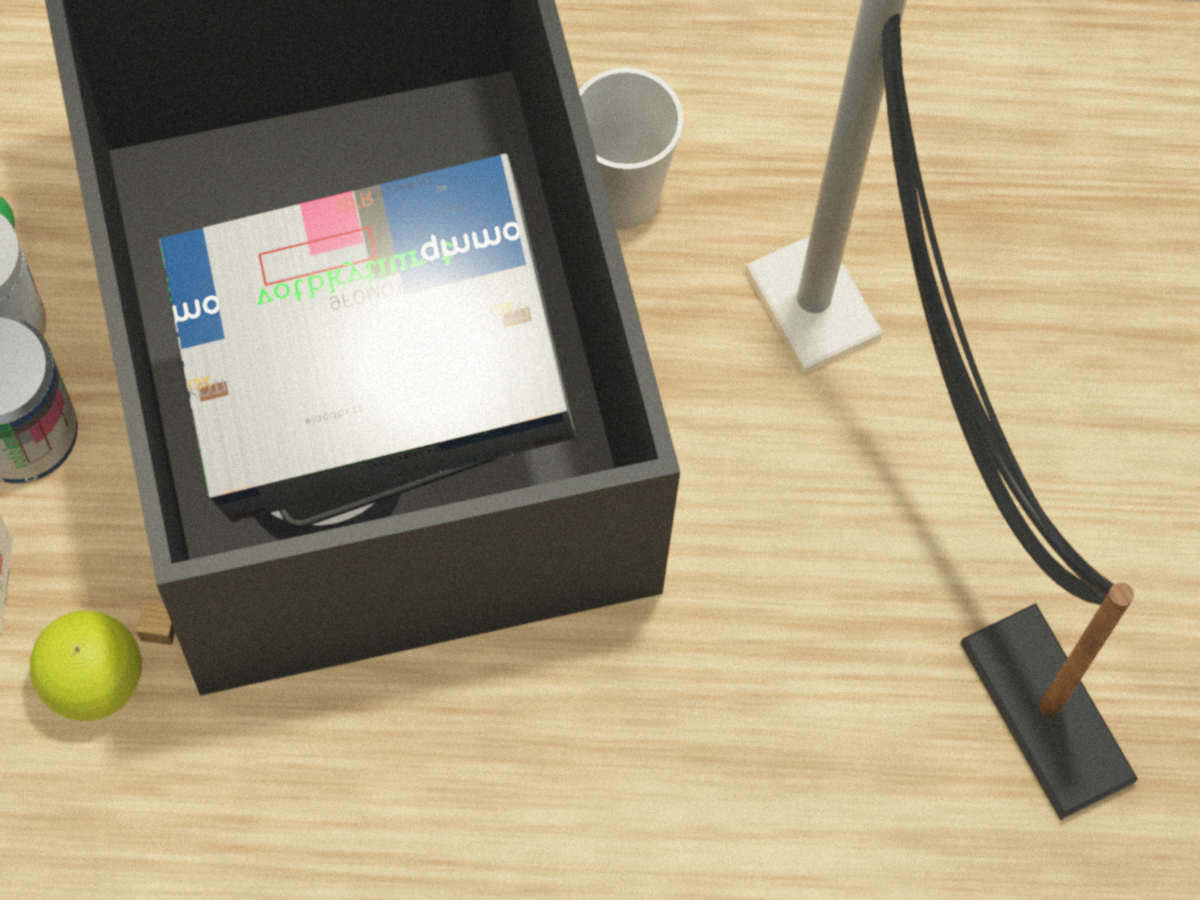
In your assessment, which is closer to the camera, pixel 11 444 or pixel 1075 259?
pixel 11 444

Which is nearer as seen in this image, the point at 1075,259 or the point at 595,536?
the point at 595,536

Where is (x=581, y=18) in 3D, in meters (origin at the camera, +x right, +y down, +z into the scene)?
(-0.013, -0.300, 1.925)

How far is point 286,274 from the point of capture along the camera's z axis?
5.399ft

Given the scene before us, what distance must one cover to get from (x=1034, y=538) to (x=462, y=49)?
527mm

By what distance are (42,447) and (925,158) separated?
24.55 inches

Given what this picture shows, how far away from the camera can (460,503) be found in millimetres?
1559

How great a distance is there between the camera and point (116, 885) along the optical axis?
1697 millimetres

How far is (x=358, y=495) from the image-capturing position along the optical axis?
1.717 m

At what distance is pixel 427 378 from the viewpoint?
1.621 meters

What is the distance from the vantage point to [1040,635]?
1.755 metres

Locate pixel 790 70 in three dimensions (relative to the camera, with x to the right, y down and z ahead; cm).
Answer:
(13.2, -26.2, 191.5)

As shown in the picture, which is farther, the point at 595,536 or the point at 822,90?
the point at 822,90

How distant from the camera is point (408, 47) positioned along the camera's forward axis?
1.843 metres

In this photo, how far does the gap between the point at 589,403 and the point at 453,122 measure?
0.742 ft

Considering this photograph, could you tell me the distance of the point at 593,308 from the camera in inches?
68.10

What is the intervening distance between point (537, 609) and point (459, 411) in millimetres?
182
